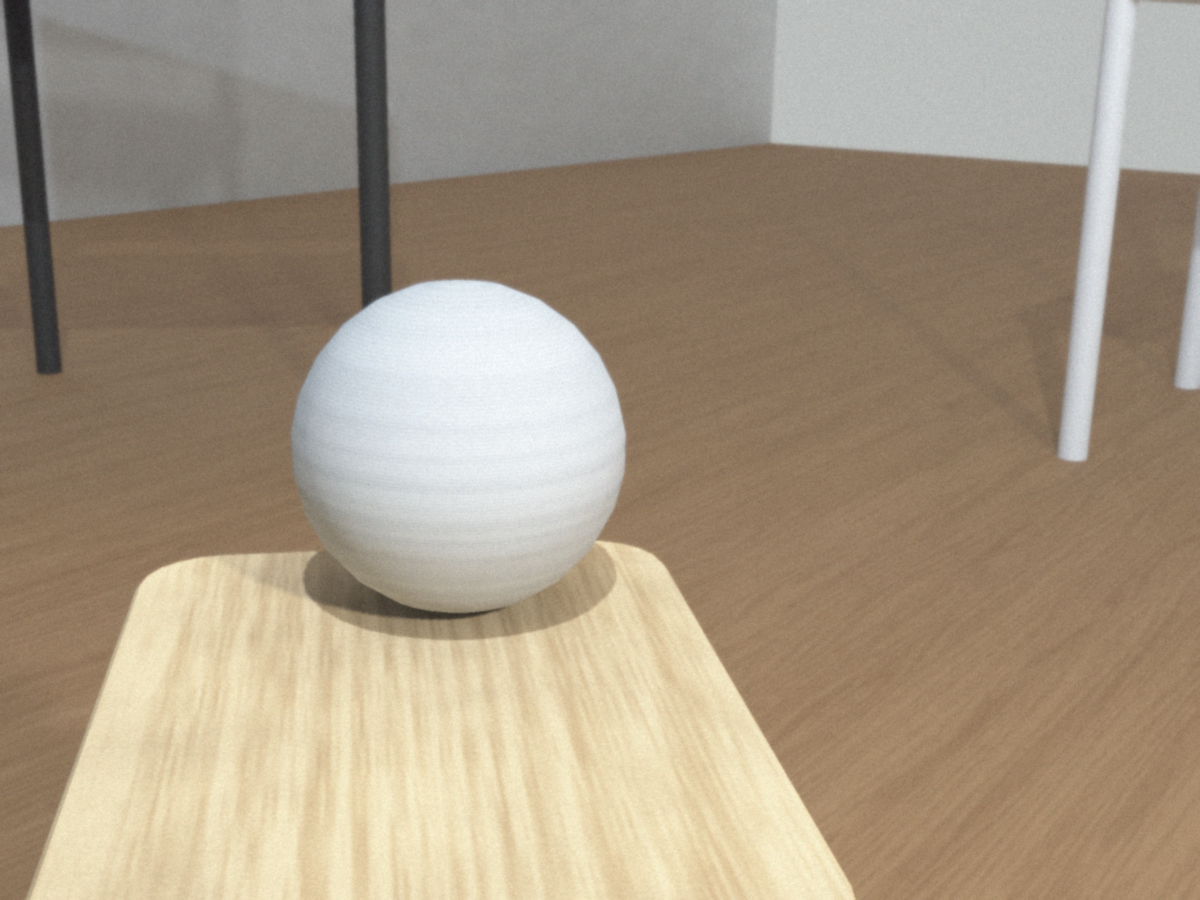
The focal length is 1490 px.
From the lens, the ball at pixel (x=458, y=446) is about ten inches away.
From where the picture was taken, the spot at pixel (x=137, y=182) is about one hundred twenty-one inches away.
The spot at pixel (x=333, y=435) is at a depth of eleven inches.
